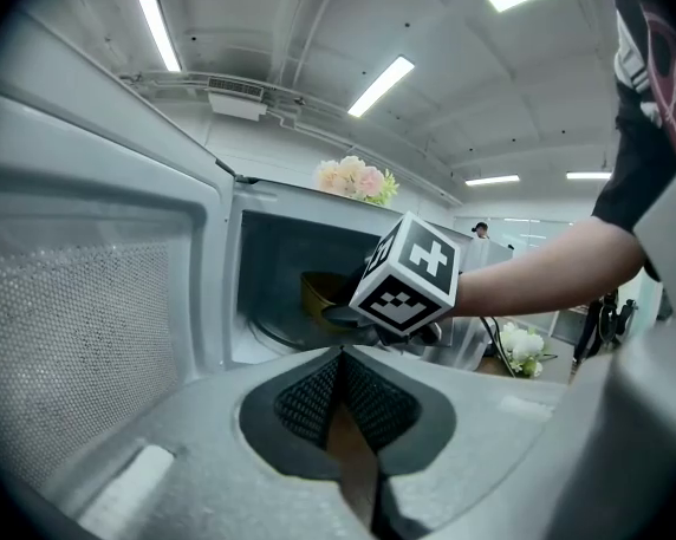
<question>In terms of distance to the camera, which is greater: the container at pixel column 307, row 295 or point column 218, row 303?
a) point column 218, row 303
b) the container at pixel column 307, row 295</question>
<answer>b</answer>
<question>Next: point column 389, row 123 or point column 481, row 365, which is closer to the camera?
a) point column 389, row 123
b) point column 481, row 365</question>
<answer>b</answer>
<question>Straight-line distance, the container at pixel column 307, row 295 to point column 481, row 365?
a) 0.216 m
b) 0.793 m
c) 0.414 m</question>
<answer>c</answer>
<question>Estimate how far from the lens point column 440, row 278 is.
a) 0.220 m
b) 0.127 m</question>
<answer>b</answer>
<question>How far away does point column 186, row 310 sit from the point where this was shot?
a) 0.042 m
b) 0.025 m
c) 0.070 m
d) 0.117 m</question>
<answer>d</answer>
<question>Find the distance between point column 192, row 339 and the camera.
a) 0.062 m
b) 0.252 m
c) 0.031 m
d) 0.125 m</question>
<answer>d</answer>
